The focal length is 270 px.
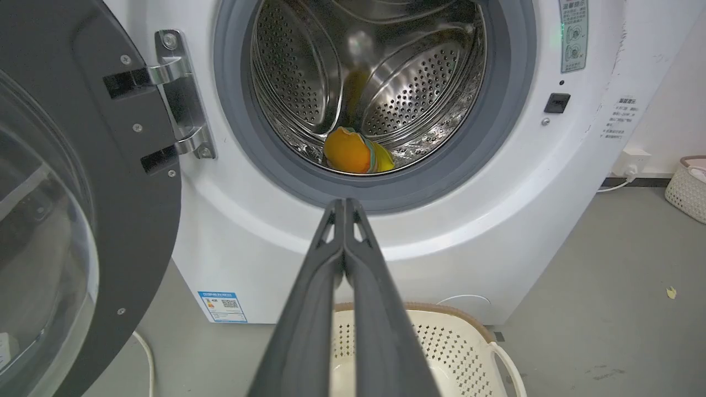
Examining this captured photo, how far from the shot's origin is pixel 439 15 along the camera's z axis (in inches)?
22.40

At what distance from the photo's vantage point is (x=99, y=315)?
0.25m

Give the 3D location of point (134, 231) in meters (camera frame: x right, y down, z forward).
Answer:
(-0.212, 0.040, 0.264)

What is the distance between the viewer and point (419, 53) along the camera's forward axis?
2.015 ft

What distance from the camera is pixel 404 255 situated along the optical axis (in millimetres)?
418

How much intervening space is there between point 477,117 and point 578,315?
57.6cm

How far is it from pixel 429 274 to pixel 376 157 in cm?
25.9

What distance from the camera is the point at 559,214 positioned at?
360mm

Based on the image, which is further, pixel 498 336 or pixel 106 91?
pixel 498 336

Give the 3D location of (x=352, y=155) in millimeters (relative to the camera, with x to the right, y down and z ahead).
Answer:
(8, -70, 535)

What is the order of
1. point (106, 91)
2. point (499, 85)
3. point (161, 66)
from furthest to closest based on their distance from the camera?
point (499, 85) → point (161, 66) → point (106, 91)

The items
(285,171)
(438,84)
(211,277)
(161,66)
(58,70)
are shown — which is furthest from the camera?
(438,84)

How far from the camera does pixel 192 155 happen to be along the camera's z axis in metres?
0.33

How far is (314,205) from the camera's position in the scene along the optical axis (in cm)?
38.5

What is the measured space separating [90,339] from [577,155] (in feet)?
1.82

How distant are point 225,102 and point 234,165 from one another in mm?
83

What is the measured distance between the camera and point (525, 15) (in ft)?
0.80

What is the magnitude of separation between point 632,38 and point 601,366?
607 mm

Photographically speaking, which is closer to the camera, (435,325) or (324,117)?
(435,325)

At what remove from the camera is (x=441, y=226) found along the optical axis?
1.317 feet

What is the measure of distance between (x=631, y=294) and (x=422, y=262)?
631 millimetres

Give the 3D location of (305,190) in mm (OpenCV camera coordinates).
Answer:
(-58, -1, 369)

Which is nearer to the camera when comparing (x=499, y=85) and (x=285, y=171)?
(x=499, y=85)
